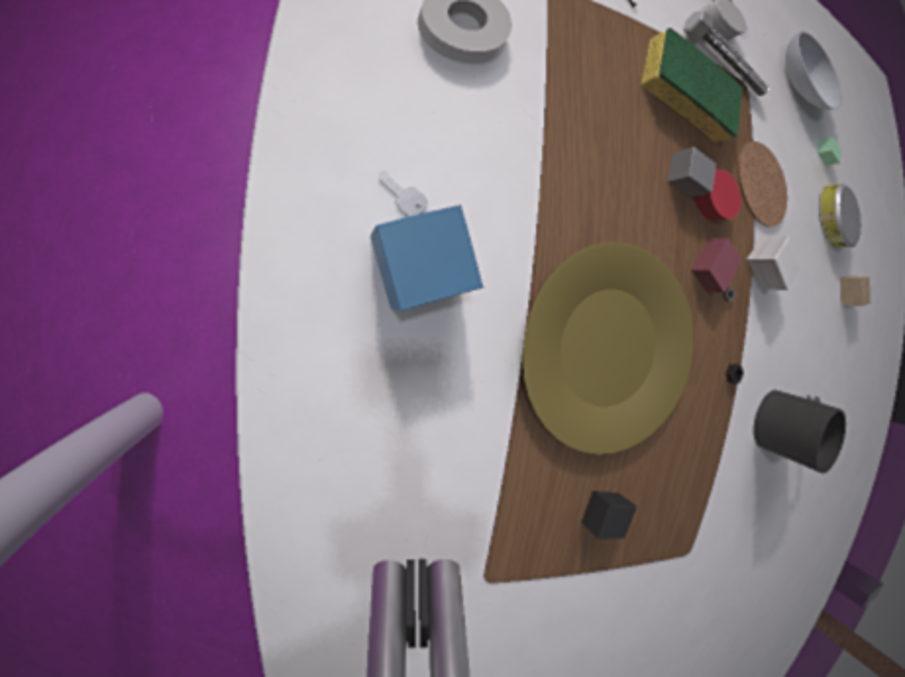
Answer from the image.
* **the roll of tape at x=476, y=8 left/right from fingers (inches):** 2 to the right
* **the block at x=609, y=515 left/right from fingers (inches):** 7 to the right
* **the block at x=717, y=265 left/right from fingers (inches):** 11 to the right
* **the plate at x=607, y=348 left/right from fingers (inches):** 6 to the right
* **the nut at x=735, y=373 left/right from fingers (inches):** 13 to the right
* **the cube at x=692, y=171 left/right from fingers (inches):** 9 to the right
